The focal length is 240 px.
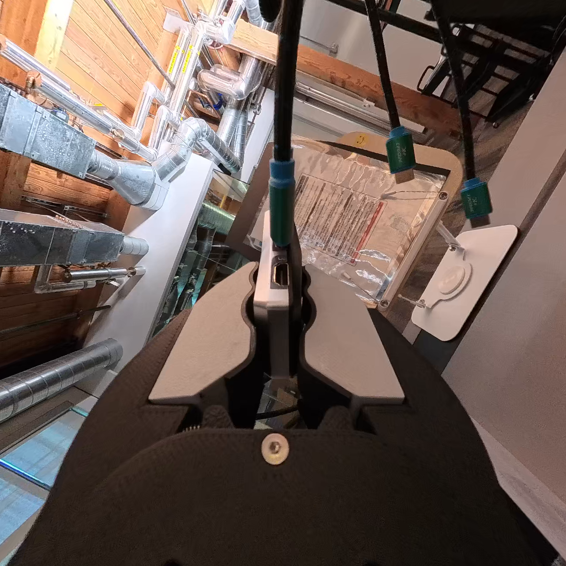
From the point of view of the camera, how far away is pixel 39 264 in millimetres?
1734

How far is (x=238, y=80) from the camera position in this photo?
2.77 metres

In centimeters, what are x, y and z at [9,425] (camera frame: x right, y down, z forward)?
(-268.6, 139.6, 235.3)

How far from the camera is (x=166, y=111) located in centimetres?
232.0

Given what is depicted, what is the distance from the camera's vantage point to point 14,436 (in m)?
2.29

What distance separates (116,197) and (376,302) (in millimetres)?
3454

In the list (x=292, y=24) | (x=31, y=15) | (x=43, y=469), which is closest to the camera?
(x=292, y=24)

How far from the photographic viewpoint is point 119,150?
2721 mm

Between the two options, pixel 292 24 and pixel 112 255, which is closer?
pixel 292 24

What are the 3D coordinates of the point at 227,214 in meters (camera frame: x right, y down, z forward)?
(-1.141, -1.426, 4.927)

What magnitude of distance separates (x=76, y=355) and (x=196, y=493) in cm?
342.2

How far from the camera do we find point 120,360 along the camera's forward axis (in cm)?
307.5

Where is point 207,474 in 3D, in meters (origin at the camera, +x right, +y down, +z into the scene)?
(-0.015, 0.037, 0.046)

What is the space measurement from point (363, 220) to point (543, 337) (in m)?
0.28

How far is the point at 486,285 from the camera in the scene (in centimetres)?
39.3

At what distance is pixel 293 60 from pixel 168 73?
134.86 inches

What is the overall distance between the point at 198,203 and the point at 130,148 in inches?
32.26

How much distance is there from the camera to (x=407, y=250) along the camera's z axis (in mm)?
400

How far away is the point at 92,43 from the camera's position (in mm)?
2060

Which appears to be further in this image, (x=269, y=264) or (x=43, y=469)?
(x=43, y=469)

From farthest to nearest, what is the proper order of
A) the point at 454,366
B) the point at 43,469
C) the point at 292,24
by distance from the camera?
the point at 43,469 > the point at 454,366 > the point at 292,24

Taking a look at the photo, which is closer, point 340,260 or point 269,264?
point 269,264

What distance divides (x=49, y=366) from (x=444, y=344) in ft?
10.59
